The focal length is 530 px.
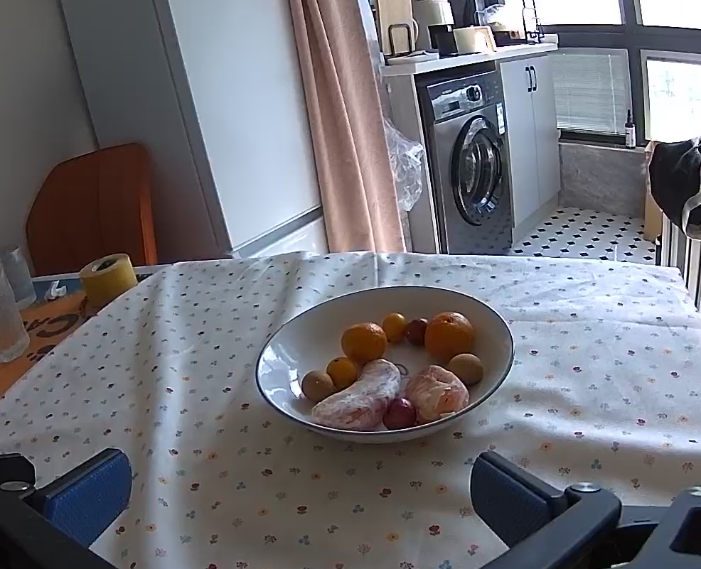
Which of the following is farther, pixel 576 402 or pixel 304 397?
pixel 304 397

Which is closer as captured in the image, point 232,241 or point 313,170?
point 232,241

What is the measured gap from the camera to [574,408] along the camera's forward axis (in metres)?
0.366

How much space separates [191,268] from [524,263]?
46.5 cm

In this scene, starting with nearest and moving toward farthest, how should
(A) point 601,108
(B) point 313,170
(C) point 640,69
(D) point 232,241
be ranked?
(D) point 232,241 → (B) point 313,170 → (C) point 640,69 → (A) point 601,108

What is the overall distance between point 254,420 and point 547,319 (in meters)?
0.285

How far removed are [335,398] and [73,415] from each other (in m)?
0.266

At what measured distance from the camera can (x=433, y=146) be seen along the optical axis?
5.838 feet

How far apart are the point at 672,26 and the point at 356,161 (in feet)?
6.426

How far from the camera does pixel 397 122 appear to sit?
1.733 metres

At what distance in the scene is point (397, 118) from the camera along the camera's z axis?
1725mm

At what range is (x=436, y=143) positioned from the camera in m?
1.786

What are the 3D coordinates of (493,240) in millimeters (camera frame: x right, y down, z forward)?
(599, -189, 2172)

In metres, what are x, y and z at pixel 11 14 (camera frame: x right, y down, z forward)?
(-0.930, -0.799, 1.135)

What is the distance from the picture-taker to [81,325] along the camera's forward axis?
25.61 inches

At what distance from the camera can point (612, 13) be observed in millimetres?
2261

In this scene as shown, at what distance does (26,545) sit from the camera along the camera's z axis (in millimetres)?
60

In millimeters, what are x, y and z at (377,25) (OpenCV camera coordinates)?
(107, -888, 1668)

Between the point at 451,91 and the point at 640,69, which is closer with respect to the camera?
the point at 451,91

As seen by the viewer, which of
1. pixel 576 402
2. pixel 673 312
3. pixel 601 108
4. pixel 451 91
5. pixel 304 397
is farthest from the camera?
pixel 601 108

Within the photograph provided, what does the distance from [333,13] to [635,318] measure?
1159 millimetres

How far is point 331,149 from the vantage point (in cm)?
139.7

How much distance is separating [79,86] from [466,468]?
152.2 centimetres
